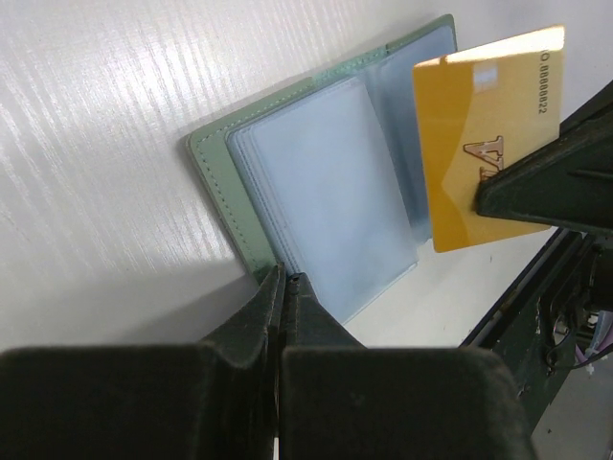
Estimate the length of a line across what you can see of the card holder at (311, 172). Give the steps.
Actual span ≈ 10.2 cm
Opposite edges: (316, 76), (407, 269)
Apparent span = √((407 − 316)² + (269 − 76)²) = 213 px
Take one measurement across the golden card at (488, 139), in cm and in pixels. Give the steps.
Actual span ≈ 5.4 cm
Opposite edges: (421, 148), (558, 131)
Apparent span = √((558 − 421)² + (148 − 131)²) = 138 px
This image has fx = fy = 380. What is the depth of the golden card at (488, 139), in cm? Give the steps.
Depth = focal length × actual span ÷ apparent span = 380 × 5.4 ÷ 138 = 14.9 cm
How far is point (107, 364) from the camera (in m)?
0.03
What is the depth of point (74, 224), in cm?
10.9
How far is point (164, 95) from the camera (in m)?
0.12
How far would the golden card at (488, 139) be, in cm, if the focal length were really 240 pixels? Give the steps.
Depth = focal length × actual span ÷ apparent span = 240 × 5.4 ÷ 138 = 9.4 cm
